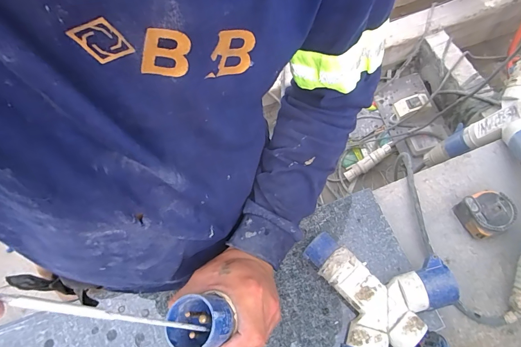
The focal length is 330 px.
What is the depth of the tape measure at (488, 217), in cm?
49.9
